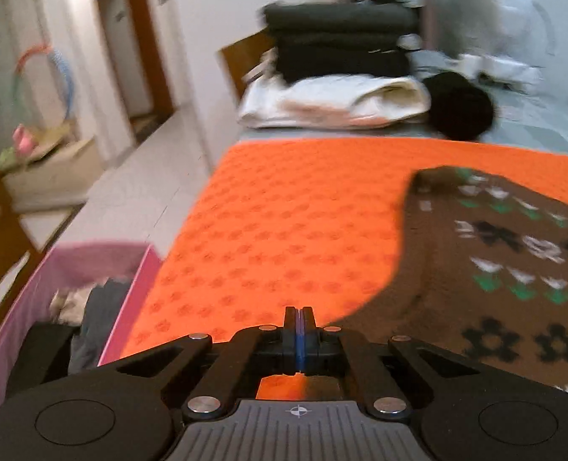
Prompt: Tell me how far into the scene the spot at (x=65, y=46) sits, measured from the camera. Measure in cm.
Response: 167.2 cm.

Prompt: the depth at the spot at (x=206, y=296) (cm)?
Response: 22.2 cm.

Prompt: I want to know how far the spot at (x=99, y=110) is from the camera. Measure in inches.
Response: 86.7 in.

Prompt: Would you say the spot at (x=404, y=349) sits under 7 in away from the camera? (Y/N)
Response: Y.

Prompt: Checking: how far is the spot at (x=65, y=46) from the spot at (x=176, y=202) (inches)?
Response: 65.6 in.

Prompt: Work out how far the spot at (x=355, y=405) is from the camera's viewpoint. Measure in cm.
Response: 5.9 cm.

